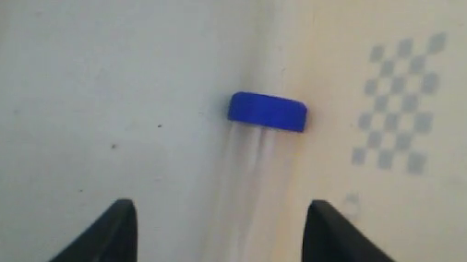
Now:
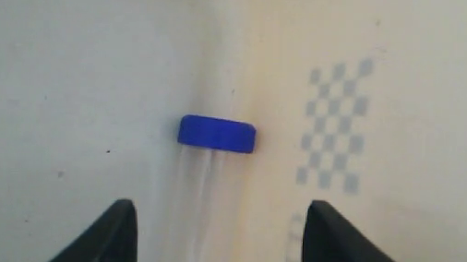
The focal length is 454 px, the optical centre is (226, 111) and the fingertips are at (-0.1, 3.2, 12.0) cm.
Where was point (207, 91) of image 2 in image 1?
[258, 68]
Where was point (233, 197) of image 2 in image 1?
[282, 177]
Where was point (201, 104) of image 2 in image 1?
[251, 81]
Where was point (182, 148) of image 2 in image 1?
[232, 126]
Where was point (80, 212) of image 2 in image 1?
[131, 186]
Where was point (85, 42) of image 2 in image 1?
[139, 15]
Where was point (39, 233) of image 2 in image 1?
[92, 204]
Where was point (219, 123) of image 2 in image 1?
[270, 100]
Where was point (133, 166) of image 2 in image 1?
[183, 142]
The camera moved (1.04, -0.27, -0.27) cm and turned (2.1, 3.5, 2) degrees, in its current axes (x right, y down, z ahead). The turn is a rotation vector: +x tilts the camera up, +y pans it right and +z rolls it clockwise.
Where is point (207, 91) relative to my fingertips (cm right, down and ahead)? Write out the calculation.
Same point in image 1: (258, 68)
Lens distortion: small
Corrected for the turn = (258, 68) rotated by (-2.1, -3.5, -2) degrees = (229, 84)
Disparity in x = 229 − 207 = 22 px
Pixels from centre = 229 − 226 = 3 px
Depth = (focal length × move right − pixels from centre × move ahead) ÷ disparity = (454 × 1.04 − 3 × (-0.27)) ÷ 22 = (472.16 − (-0.81)) ÷ 22 = 472.97 ÷ 22 = 21.5 cm
Right of the camera = (x − centre x) × depth ÷ focal length = (207 − 226) × 21.5 ÷ 454 = -0.9 cm
Down from the camera = (y − centre y) × depth ÷ focal length = (91 − 111) × 21.5 ÷ 454 = -0.9 cm
From the fingertips = (right, down, depth) − fingertips = (-0.9, -0.9, 21.5) − (-0.1, 3.2, 12.0) = (-0.8, -4.1, 9.5) cm
Would closing now pinch that exact spot? no
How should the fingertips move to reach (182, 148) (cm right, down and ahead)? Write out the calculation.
Same point in image 1: (232, 126)
Lens distortion: small
Corrected for the turn = (232, 126) rotated by (-2.1, -3.5, -2) degrees = (205, 143)
Disparity in x = 205 − 182 = 23 px
Pixels from centre = 205 − 226 = -21 px
Depth = (focal length × move right − pixels from centre × move ahead) ÷ disparity = (454 × 1.04 − (-21) × (-0.27)) ÷ 23 = (472.16 − 5.67) ÷ 23 = 466.49 ÷ 23 = 20.3 cm
Right of the camera = (x − centre x) × depth ÷ focal length = (182 − 226) × 20.3 ÷ 454 = -2.0 cm
Down from the camera = (y − centre y) × depth ÷ focal length = (148 − 111) × 20.3 ÷ 454 = 1.7 cm
From the fingertips = (right, down, depth) − fingertips = (-2.0, 1.7, 20.3) − (-0.1, 3.2, 12.0) = (-1.9, -1.5, 8.3) cm
Would closing now pinch that exact spot? no
